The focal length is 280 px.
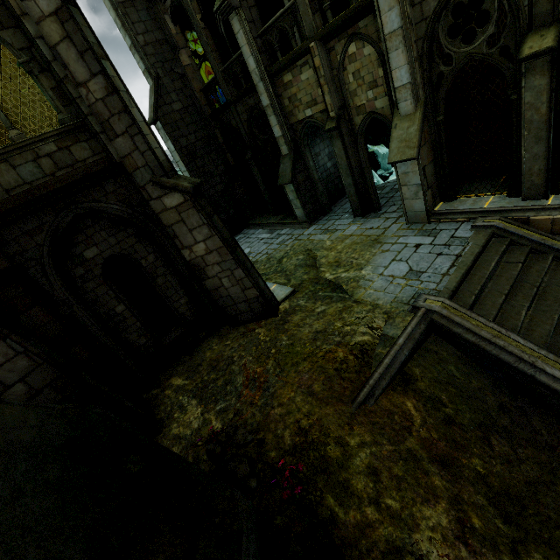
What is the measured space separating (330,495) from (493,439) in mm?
3474

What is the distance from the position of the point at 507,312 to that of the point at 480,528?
437 cm

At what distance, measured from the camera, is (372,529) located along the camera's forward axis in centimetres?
405

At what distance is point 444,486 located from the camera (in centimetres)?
448

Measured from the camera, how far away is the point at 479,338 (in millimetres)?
5949

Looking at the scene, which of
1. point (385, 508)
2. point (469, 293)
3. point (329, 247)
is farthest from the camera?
point (329, 247)

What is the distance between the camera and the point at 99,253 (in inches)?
271

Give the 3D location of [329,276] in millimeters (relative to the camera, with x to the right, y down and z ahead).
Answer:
(1699, -105, 9625)

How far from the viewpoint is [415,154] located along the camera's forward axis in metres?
8.45

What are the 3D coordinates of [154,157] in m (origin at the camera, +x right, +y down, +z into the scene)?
(-2.81, -2.75, 6.27)

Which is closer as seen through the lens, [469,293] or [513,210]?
[469,293]

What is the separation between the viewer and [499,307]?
6461 mm

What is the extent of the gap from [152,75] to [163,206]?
1199 cm

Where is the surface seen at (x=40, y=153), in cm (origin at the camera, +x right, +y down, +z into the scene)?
(-490, -259, 573)

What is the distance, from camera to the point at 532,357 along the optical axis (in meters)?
5.51

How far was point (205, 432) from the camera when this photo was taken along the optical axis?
229 inches

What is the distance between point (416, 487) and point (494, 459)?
193 centimetres

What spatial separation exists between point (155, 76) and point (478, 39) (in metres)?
14.1

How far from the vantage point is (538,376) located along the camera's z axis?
545cm

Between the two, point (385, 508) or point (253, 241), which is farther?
point (253, 241)

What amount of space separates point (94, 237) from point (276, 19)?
10.2m

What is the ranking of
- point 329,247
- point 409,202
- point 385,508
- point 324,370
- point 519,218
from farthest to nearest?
point 329,247
point 409,202
point 519,218
point 324,370
point 385,508

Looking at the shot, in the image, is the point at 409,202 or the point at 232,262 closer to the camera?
the point at 232,262
